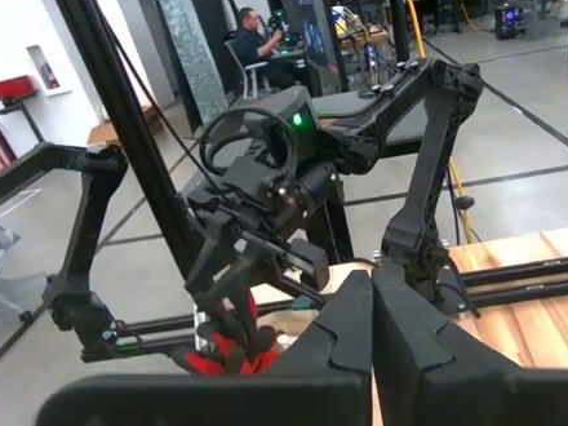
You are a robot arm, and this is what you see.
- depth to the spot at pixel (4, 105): 5.27 metres.
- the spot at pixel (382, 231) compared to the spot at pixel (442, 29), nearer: The spot at pixel (382, 231).
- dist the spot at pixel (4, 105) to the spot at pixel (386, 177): 4.69 metres.
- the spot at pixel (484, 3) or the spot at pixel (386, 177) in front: The spot at pixel (386, 177).
